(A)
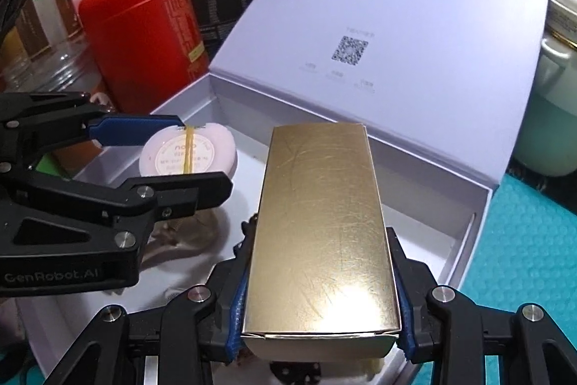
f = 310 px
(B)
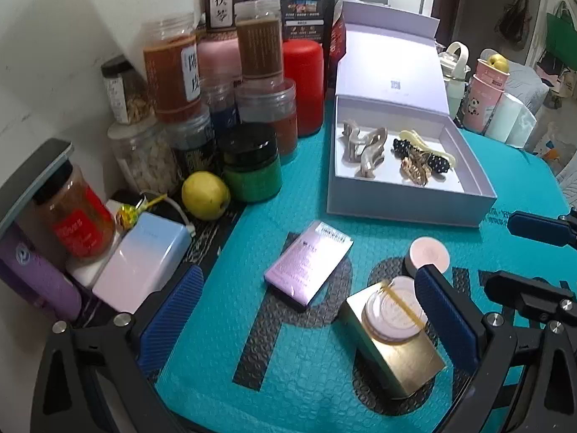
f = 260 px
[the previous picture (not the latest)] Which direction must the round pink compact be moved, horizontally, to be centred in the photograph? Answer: right
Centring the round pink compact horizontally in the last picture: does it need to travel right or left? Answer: left
